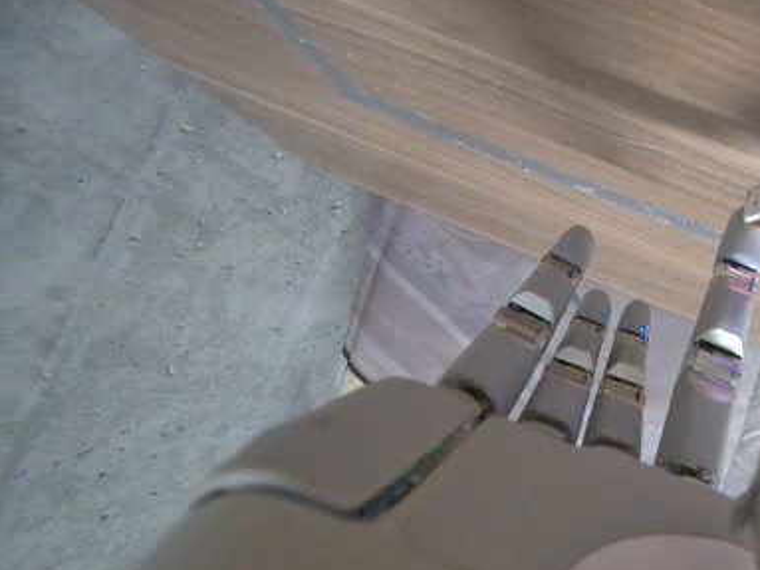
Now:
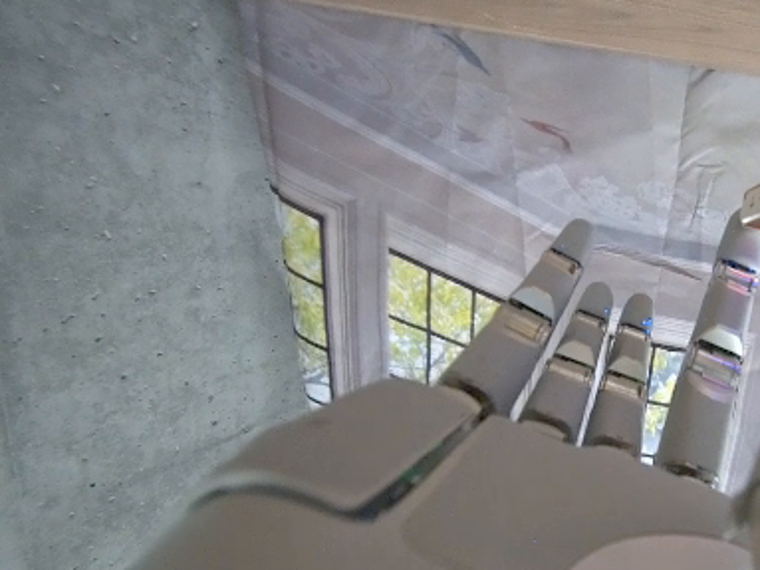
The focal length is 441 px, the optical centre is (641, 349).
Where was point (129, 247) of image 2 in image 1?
[185, 383]
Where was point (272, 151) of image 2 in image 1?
[360, 322]
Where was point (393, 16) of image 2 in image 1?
[515, 249]
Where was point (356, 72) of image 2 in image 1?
[464, 281]
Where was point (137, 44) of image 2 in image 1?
[285, 216]
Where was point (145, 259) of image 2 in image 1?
[193, 395]
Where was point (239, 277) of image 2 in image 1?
[271, 416]
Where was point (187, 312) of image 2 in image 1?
[204, 449]
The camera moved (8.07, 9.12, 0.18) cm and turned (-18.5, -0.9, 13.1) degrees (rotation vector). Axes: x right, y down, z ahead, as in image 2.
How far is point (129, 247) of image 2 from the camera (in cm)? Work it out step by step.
In image 1: (185, 383)
Lens distortion: small, but non-square pixels can throw off triangulation
Estimated depth: about 47.7 cm
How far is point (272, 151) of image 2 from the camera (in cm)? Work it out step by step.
In image 1: (360, 322)
Lens distortion: small, but non-square pixels can throw off triangulation
Estimated depth: about 51.7 cm
